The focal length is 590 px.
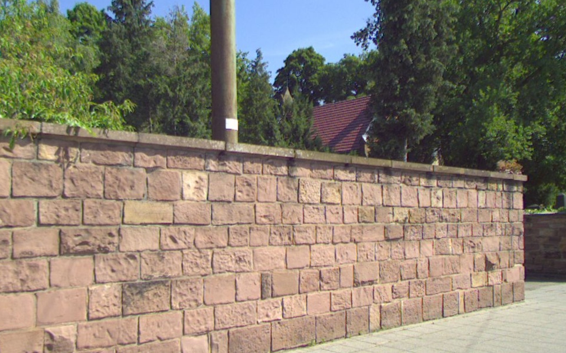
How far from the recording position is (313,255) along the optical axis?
6077 millimetres

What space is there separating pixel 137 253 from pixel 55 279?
0.71m

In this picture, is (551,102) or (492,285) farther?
(551,102)

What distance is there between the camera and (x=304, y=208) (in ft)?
19.8

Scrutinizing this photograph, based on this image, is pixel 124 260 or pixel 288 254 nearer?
pixel 124 260

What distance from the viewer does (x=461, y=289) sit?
8.17 m

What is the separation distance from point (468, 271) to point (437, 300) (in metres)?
0.85

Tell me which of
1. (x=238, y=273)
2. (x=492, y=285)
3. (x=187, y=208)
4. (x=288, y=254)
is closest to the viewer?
(x=187, y=208)

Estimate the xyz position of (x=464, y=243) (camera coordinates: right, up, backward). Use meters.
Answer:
(2.50, -0.91, -8.33)

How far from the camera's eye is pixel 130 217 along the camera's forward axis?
15.0ft

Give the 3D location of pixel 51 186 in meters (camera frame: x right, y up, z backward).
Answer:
(-1.68, -0.07, -4.13)

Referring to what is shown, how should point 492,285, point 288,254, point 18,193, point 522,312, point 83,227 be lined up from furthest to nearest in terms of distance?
point 492,285
point 522,312
point 288,254
point 83,227
point 18,193

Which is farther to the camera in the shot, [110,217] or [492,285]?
[492,285]

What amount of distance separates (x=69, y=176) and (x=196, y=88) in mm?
21304

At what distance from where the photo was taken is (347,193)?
652 centimetres

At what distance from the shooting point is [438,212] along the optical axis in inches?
309

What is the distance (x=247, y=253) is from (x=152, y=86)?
21.1m

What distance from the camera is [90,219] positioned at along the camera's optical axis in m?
4.33

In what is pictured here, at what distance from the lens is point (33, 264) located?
13.0ft

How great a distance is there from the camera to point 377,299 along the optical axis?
22.3ft

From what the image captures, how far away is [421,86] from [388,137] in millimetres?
2030

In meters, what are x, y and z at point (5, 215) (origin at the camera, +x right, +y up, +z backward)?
(-1.91, -0.26, -3.88)

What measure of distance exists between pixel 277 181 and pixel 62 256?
2.32 meters
